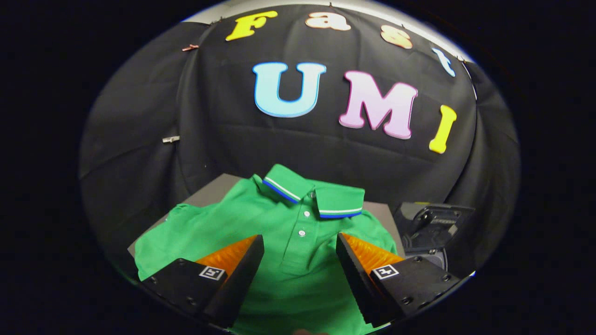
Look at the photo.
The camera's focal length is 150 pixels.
what's the gap in depth from the surface at (x=350, y=244) to the surface at (x=214, y=101)
[A] 53.6 cm [B] 12.3 cm [C] 25.7 cm [D] 111.7 cm
-> A
If I drew a straight line from the surface at (x=214, y=101) to the surface at (x=274, y=158), how long would it be?
[A] 94.5 cm [B] 52.2 cm
-> B
What's the distance from my viewpoint to the surface at (x=274, y=158)?
[A] 111.3 cm [B] 76.1 cm
-> B
Depth to the surface at (x=375, y=70), please.
[A] 92.4 cm [B] 182.5 cm [C] 360.4 cm [D] 46.8 cm
-> D
Which is more close to camera, the surface at (x=410, y=198) or the surface at (x=382, y=82)?
[A] the surface at (x=410, y=198) [B] the surface at (x=382, y=82)
-> B
Give me the range from the camera to the surface at (x=376, y=72).
[A] 102.7 cm [B] 222.4 cm [C] 47.4 cm
-> C
